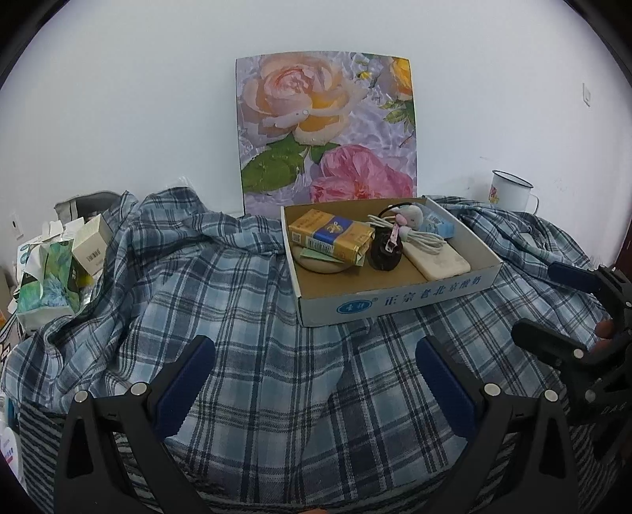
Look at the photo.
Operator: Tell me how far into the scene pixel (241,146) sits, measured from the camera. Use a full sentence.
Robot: Looking through the camera, pixel (241,146) is about 0.340 meters away.
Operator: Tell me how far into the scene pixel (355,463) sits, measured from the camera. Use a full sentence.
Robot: Looking through the camera, pixel (355,463) is about 0.120 meters away.
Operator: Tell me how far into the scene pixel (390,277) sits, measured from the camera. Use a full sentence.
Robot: Looking through the camera, pixel (390,277) is about 0.270 meters away.
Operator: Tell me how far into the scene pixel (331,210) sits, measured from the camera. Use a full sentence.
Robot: Looking through the camera, pixel (331,210) is about 0.345 meters away.
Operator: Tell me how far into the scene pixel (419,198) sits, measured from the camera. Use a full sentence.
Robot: Looking through the camera, pixel (419,198) is about 0.360 meters away.
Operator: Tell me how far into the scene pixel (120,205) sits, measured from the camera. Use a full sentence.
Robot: Looking through the camera, pixel (120,205) is about 0.319 meters away.
